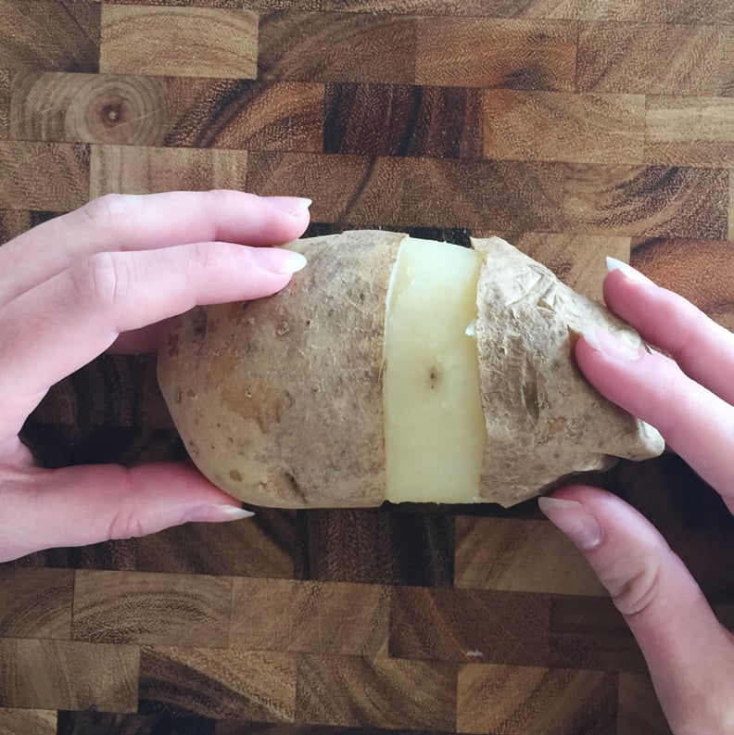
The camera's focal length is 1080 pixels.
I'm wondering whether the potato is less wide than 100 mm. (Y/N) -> Y
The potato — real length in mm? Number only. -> 124
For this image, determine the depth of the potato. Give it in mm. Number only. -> 277
